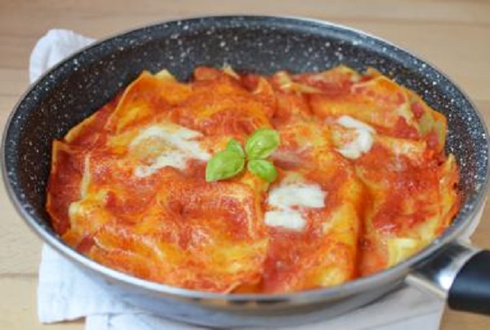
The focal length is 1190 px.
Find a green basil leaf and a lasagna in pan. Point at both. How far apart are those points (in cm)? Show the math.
Green basil leaf: pixel (224, 165), depth ~ 68.2 cm
Lasagna in pan: pixel (256, 180), depth ~ 68.6 cm
Offset across the image ~ 2.0 cm
Depth offset = 68.6 - 68.2 = 0.4 cm
Distance = sqrt(offset across the image**2 + depth offset**2) = sqrt(2.0**2 + 0.4**2) = 2.0 cm
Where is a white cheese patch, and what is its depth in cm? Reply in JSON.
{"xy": [173, 152], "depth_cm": 71.8}
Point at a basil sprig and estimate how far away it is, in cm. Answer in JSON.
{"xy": [250, 154], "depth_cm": 68.8}
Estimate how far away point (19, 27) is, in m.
0.934
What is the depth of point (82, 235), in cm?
66.9
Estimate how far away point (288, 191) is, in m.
0.688
